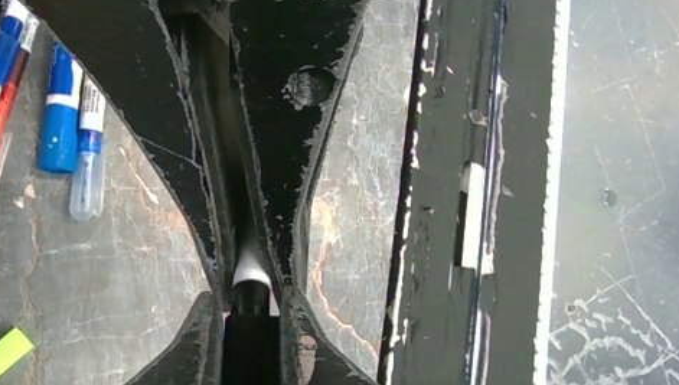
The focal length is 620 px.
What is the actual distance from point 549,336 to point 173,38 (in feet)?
1.317

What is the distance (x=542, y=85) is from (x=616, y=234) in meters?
0.124

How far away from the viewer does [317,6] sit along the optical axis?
83 mm

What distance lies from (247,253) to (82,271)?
18.2 centimetres

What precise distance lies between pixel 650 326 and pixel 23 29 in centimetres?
47.0

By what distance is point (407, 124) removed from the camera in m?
0.404

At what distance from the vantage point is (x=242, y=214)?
0.132 meters

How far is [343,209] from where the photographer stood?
0.370m

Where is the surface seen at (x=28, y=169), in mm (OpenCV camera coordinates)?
(-148, -11, 280)

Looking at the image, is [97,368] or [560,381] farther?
[560,381]

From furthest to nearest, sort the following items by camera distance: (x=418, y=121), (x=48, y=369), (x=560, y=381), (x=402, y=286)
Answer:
1. (x=560, y=381)
2. (x=418, y=121)
3. (x=402, y=286)
4. (x=48, y=369)

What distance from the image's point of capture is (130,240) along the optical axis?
0.985ft

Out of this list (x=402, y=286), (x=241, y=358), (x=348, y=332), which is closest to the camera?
(x=241, y=358)

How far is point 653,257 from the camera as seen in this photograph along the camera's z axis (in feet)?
1.662

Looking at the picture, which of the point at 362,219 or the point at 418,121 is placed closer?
the point at 362,219

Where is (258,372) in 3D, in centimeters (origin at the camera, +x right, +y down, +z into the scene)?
(-1.6, 3.6, 12.3)

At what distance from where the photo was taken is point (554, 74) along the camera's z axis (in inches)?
18.85

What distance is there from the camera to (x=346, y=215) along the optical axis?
370 mm

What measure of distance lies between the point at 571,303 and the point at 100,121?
1.108 feet

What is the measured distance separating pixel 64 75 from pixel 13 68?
0.023 metres

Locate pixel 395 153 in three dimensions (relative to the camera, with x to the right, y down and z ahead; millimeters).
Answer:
(33, -24, 396)

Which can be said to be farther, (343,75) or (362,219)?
(362,219)

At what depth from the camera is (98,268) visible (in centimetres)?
29.0
